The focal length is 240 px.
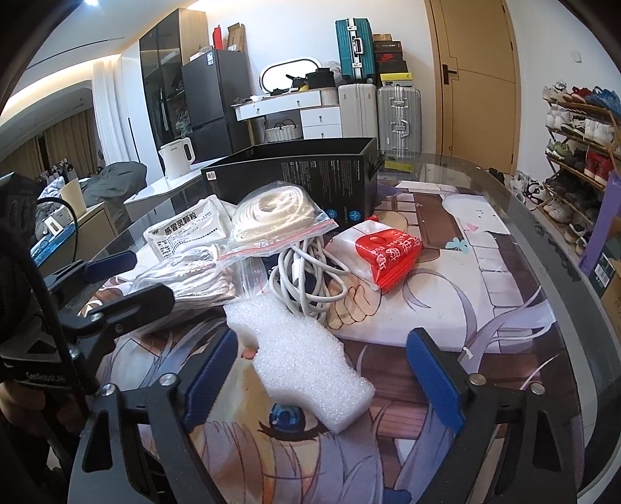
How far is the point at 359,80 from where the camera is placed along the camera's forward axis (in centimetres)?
143.8

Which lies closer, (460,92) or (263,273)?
(263,273)

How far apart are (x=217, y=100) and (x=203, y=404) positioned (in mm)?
2511

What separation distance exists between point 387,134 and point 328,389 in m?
1.964

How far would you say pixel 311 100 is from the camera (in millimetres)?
1603

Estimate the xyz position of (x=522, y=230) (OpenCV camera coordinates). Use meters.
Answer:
(0.240, -0.045, 0.207)

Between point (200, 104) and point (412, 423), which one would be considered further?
point (200, 104)

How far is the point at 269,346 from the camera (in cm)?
10.5

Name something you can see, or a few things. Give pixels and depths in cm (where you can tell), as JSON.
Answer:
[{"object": "loose white cable", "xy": [311, 275]}, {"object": "white foam block", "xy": [307, 361], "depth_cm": 9.7}, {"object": "red-printed plastic packet", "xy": [388, 252], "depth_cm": 15.0}]

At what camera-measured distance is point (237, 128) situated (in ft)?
6.454

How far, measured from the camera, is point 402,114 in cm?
147.4

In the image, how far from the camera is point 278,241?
0.146 meters

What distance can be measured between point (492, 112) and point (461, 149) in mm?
577

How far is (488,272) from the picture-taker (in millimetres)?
159

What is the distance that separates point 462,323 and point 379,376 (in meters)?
0.064

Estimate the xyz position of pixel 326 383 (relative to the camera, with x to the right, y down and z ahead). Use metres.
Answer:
(0.002, 0.046, 0.087)

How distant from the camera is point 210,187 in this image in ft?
0.758

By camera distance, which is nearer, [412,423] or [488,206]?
[412,423]
